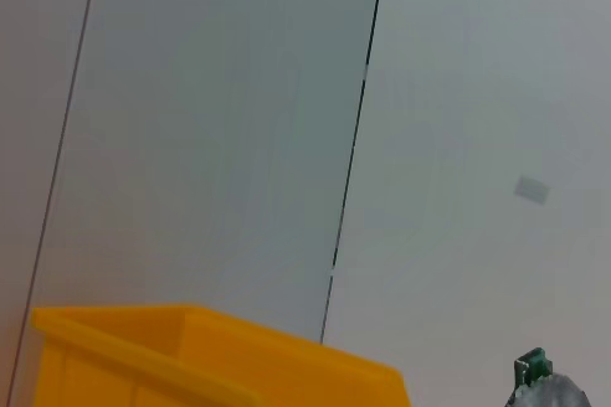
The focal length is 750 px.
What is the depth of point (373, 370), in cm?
47.3
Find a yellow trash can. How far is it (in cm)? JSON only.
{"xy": [137, 365], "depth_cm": 41.2}
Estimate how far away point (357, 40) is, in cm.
82.4
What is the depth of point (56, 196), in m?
0.502
